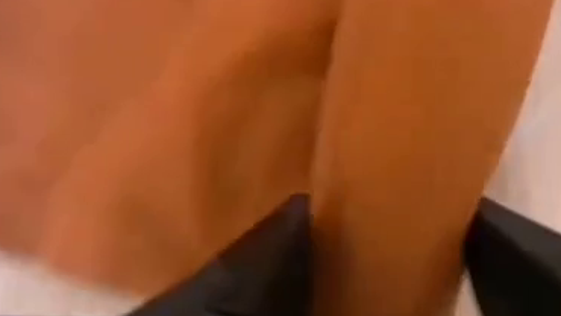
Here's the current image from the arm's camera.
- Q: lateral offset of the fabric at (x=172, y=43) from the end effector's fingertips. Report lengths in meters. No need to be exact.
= 0.05 left
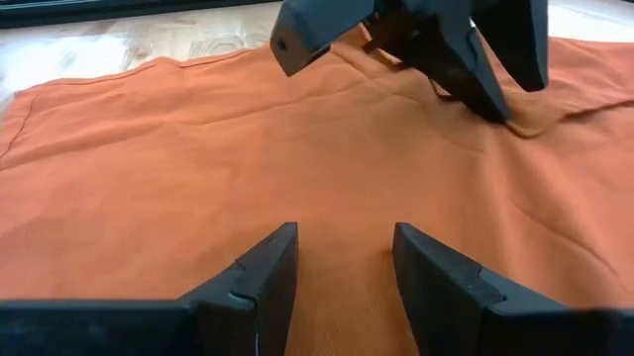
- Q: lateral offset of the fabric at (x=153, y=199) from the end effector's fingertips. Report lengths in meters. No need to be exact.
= 0.08 left
